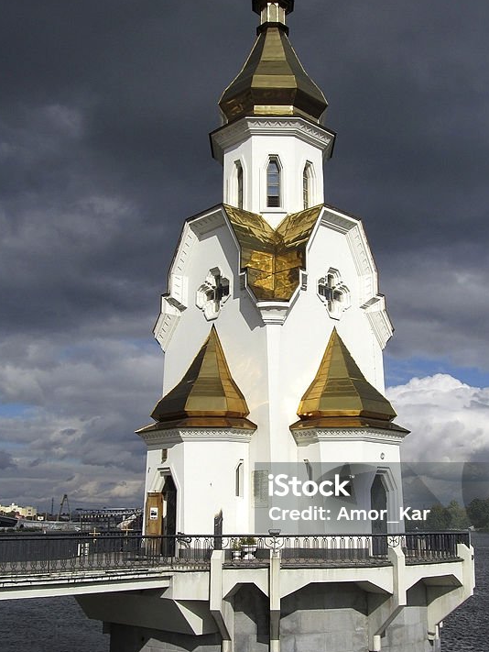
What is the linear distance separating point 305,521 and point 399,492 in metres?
3.23

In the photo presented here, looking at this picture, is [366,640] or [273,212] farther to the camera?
[273,212]

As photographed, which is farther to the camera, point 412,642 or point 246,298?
point 246,298

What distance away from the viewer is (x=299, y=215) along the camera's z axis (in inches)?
968

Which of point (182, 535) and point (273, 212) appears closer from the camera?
point (182, 535)

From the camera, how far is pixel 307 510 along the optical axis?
20698 millimetres

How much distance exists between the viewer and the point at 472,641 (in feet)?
109

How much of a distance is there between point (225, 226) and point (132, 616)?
1228 centimetres

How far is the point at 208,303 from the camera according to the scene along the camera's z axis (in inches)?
968

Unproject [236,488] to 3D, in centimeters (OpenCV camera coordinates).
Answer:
(-22, 464, 2124)

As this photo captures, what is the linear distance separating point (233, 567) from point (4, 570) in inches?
191

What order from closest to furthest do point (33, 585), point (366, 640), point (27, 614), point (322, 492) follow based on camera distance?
1. point (33, 585)
2. point (366, 640)
3. point (322, 492)
4. point (27, 614)

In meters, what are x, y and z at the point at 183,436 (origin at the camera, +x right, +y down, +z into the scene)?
(-1.72, 3.12, 21.17)

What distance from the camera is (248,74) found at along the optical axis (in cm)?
2709

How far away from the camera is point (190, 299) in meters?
25.5

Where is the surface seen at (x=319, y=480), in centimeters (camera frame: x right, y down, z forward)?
(211, 434, 2084)

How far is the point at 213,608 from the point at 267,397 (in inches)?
272

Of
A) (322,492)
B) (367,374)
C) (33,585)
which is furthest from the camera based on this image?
(367,374)

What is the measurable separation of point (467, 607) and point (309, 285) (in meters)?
29.1

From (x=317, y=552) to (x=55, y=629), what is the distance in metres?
25.3

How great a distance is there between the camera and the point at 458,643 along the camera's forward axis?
32.6 meters

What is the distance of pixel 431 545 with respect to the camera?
1916cm

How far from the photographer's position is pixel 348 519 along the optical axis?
20.7 metres
